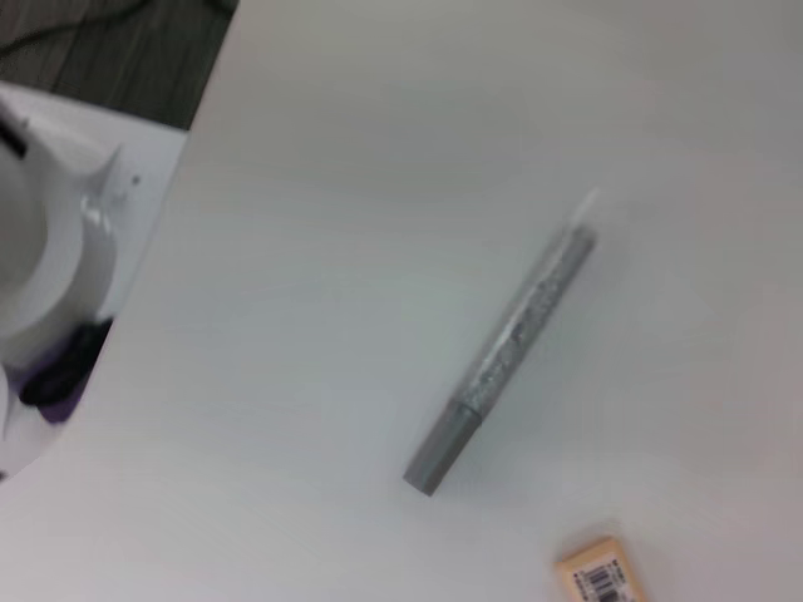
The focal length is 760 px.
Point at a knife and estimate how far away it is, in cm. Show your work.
Position in the image: (507, 351)
Opposite edges: (418, 488), (585, 222)
Size in pixels = sqrt((585 - 418)**2 + (488 - 222)**2) = 314 px
Physical size ~ 11.9 cm
Distance = focal length * physical size / size in pixels = 760 * 11.9 / 314 = 28.8 cm
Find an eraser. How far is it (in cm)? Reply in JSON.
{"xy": [602, 573], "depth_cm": 25.9}
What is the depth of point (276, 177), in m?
0.292
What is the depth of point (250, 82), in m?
0.301
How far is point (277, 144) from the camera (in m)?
0.295
